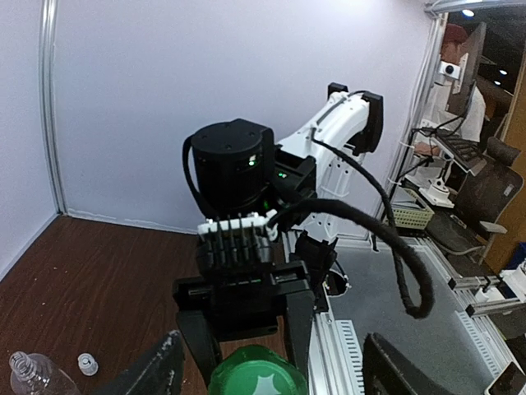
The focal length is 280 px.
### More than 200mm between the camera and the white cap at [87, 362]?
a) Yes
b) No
a

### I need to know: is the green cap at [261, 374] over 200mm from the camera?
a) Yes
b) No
b

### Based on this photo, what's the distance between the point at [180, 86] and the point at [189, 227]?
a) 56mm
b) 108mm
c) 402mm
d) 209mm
c

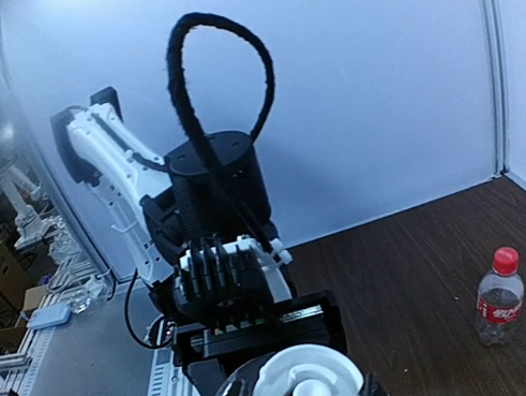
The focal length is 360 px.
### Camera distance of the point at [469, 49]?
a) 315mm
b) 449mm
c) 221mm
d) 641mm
d

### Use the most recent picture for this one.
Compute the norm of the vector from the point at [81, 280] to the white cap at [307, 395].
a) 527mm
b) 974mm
b

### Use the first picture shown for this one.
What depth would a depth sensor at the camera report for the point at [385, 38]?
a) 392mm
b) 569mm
b

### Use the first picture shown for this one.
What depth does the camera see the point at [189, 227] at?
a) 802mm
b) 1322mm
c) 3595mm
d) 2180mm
a

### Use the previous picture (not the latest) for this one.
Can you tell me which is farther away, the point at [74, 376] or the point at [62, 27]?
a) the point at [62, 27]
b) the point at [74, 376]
a

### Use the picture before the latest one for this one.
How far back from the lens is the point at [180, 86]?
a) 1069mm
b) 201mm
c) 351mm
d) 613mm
d

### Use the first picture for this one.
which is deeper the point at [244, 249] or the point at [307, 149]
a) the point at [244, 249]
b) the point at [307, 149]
b

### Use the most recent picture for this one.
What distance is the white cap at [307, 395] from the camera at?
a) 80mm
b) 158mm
a

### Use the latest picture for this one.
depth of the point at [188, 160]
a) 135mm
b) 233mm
b

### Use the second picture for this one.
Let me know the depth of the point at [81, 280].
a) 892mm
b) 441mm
a

